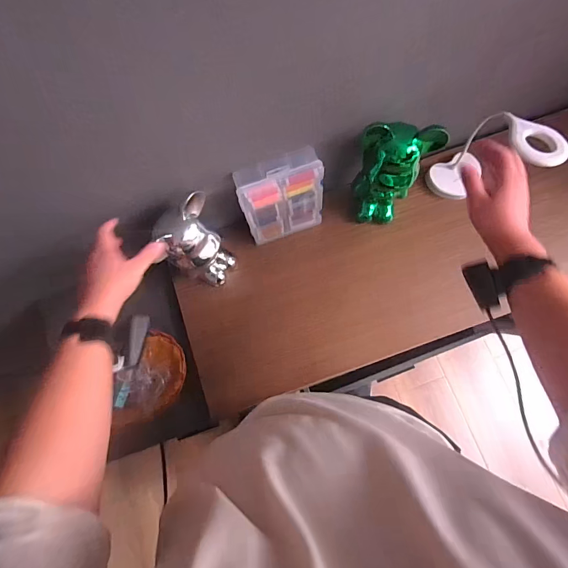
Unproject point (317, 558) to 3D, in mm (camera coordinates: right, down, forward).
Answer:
(22, 179, 242)

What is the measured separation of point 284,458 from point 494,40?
1.242 meters

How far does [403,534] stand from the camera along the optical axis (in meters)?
0.246

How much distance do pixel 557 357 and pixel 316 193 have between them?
46.4 centimetres

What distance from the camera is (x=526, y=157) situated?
0.570m

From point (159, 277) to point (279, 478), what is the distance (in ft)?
1.973

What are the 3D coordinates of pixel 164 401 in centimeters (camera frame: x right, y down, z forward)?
(-25.3, 24.6, 76.3)

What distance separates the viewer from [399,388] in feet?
4.602

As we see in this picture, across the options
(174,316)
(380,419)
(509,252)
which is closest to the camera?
(380,419)

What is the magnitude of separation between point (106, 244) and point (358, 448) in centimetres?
43.6

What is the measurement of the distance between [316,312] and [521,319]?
1.701 ft

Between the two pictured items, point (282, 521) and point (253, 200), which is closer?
point (282, 521)

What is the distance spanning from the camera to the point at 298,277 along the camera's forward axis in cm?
91.0

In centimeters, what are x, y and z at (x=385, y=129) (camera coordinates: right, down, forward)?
(17.1, -26.3, 59.5)

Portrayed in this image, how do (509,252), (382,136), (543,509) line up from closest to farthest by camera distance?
1. (543,509)
2. (509,252)
3. (382,136)

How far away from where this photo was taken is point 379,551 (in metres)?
0.239

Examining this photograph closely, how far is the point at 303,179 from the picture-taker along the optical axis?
646 millimetres

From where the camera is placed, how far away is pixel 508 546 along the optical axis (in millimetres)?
227

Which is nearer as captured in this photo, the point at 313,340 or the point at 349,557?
the point at 349,557

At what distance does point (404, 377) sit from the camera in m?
1.407

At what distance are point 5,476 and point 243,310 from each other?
551mm

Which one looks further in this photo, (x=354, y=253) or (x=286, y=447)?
(x=354, y=253)

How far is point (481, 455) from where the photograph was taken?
1.313 m
